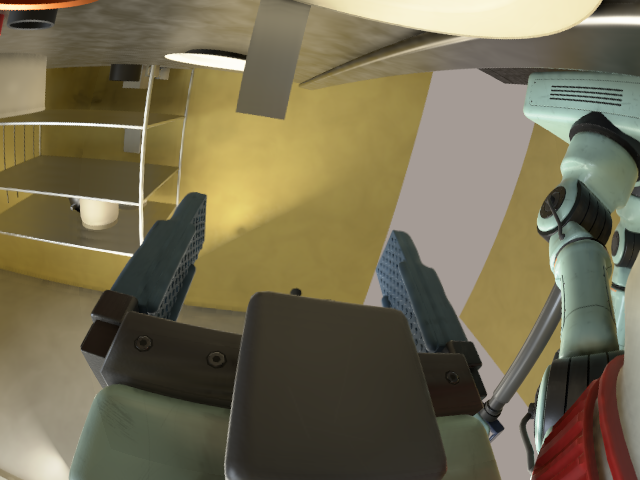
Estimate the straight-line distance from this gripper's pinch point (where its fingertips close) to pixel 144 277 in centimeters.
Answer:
8.4

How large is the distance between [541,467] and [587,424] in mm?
12

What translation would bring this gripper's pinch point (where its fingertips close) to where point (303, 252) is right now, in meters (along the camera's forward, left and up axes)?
(2.638, 0.138, -0.116)

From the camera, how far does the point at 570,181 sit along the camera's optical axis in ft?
1.170

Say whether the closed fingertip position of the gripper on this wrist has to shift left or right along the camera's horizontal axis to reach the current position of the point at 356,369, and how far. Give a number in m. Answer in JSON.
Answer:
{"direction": "right", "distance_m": 0.017}

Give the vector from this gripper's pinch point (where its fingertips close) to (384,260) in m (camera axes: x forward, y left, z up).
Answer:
(0.004, -0.046, -0.014)

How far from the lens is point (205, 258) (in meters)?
2.651

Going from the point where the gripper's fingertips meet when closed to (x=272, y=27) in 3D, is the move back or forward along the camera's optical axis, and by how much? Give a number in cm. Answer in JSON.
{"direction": "forward", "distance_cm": 4.2}

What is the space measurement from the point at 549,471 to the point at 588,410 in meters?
0.012

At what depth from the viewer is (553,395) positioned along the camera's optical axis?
0.164 meters

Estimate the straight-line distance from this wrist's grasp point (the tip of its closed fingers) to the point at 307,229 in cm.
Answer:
254.9

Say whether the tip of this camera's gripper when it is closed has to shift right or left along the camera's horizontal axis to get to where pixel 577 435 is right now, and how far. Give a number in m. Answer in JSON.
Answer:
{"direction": "right", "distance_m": 0.053}

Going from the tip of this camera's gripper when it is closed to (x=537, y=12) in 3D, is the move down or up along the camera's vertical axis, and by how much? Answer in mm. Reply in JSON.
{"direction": "up", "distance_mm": 114}

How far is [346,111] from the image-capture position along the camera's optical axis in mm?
2314

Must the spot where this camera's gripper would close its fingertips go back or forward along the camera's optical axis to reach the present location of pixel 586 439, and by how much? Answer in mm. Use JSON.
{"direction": "back", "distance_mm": 131}

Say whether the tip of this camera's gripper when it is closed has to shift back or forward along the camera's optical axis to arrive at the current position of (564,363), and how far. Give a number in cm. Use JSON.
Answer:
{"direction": "forward", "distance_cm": 2.3}

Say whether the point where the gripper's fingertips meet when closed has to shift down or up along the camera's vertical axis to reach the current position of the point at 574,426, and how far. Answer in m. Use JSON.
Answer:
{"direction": "down", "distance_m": 0.033}

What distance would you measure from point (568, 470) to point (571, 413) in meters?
0.015

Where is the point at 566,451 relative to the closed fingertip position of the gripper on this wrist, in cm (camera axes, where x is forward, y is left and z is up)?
(-12.9, -5.0, -3.6)

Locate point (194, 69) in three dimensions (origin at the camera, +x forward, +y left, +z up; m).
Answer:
(1.874, 0.907, 1.232)
